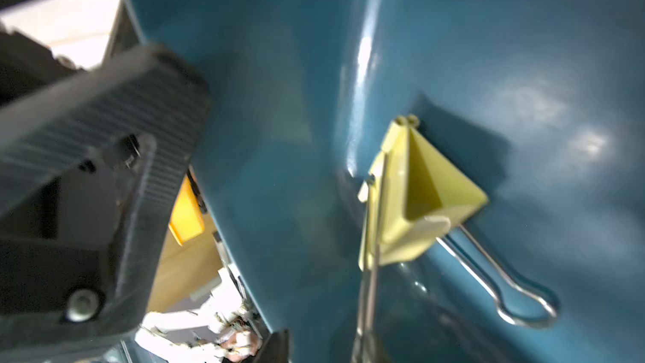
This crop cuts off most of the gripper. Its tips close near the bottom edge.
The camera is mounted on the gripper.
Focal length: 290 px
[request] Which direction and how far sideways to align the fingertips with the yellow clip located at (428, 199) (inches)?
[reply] 1.1 in right.
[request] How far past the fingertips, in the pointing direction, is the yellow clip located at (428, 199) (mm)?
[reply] Around 6 mm.
